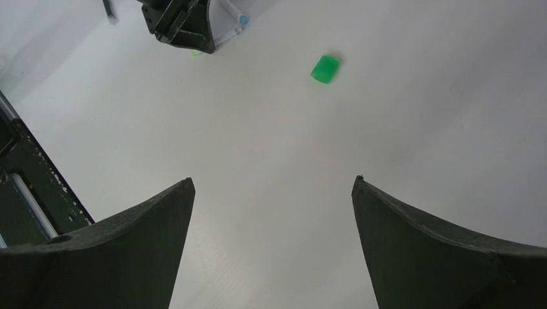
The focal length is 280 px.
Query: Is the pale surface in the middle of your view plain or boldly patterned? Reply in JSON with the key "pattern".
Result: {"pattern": "plain"}
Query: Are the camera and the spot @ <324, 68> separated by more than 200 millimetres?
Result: yes
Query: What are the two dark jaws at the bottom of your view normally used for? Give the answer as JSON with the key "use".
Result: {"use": "gripping and holding objects"}
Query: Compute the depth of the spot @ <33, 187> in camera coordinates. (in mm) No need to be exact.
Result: 424
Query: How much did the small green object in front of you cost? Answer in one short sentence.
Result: I can't tell what it cost from the photo.
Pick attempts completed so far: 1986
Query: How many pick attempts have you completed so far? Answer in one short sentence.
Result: I have completed 1986 pick attempts so far.
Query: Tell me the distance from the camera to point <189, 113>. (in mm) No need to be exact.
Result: 392
